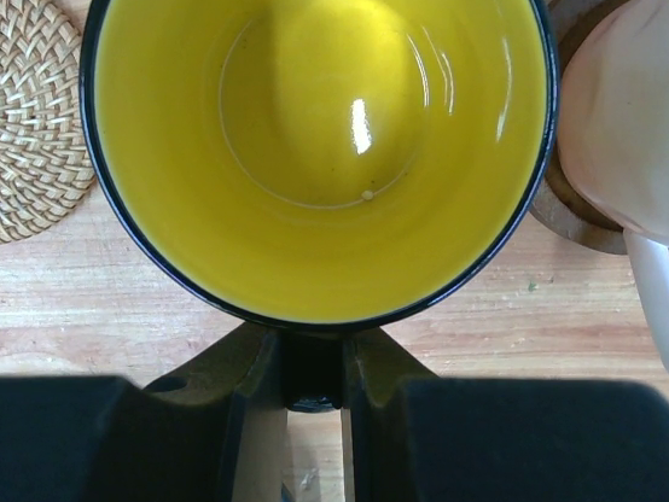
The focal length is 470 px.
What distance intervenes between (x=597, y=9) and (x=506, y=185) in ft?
0.374

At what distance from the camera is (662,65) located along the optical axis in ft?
0.353

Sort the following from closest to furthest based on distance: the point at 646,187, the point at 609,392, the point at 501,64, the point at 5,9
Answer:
the point at 609,392, the point at 501,64, the point at 646,187, the point at 5,9

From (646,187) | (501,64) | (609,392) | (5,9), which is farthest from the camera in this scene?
(5,9)

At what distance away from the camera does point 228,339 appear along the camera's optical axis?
0.098 m

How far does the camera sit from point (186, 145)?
0.371 ft

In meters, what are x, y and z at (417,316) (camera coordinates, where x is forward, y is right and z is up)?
(0.199, 0.035, -0.028)

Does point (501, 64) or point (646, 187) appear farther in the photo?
point (646, 187)

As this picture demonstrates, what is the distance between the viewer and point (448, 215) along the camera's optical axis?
105 millimetres

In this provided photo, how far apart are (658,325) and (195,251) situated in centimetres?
14.6

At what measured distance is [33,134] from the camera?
168 millimetres

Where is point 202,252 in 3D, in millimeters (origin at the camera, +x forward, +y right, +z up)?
(98, -27, 0)

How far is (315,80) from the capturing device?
5.23 inches

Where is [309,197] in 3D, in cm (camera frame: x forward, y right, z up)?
(14.1, -0.7, 1.6)

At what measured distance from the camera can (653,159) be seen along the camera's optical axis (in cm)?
11.4

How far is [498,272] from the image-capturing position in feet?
0.639

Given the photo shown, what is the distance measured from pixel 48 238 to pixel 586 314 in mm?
224

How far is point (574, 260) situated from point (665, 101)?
99 mm

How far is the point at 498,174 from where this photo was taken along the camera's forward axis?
0.096 m

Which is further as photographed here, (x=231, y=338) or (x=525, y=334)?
(x=525, y=334)

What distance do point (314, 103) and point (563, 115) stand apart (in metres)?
0.089

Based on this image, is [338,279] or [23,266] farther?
[23,266]

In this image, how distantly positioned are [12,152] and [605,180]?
203 mm
